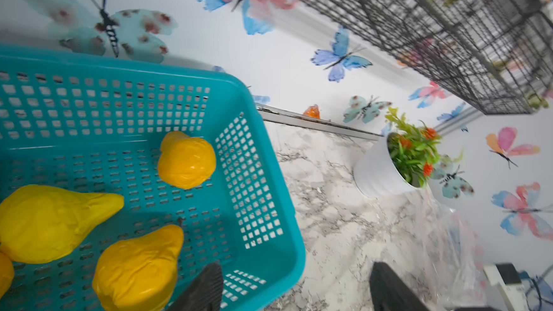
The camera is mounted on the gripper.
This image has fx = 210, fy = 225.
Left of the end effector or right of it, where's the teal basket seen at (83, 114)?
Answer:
Going by the photo, left.
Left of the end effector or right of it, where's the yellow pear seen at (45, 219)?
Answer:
Going by the photo, left.
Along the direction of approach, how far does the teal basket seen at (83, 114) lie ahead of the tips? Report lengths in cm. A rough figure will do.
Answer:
16 centimetres along the approach axis.
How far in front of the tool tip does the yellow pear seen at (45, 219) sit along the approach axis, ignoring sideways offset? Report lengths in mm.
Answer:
74 millimetres or so.
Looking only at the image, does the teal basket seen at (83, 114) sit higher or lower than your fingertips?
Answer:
In the image, the teal basket seen at (83, 114) appears higher than the fingertips.
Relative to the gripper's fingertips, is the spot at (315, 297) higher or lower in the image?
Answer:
In the image, the spot at (315, 297) appears lower than the gripper's fingertips.
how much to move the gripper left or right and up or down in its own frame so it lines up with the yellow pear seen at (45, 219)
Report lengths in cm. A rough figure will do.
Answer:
Move the gripper 21 centimetres left and 4 centimetres down.
